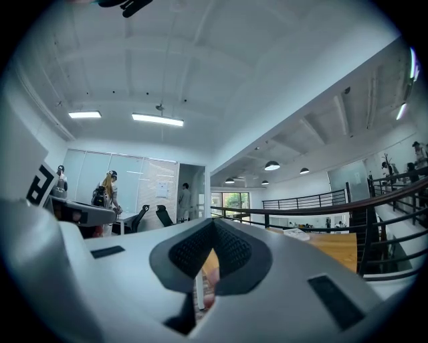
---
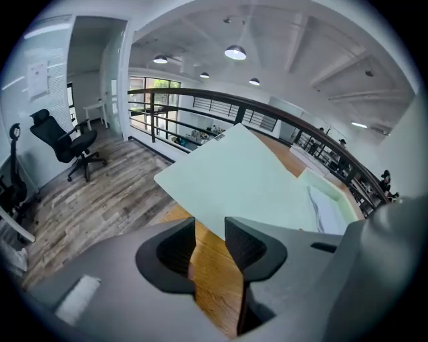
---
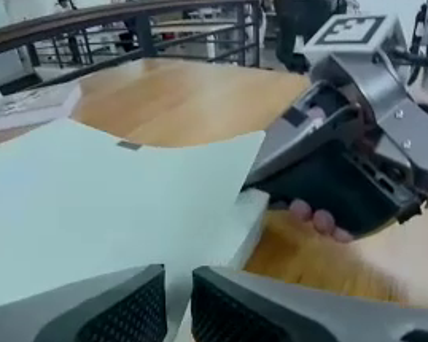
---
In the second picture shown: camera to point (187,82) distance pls 5.25 meters.
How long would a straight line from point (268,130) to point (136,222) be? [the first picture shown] 3.20 meters.
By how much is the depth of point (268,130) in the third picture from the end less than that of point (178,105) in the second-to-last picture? 4.60 meters.
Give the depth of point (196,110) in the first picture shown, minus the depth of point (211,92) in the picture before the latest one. 1.90 meters.
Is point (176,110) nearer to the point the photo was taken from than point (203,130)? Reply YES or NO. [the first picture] YES.
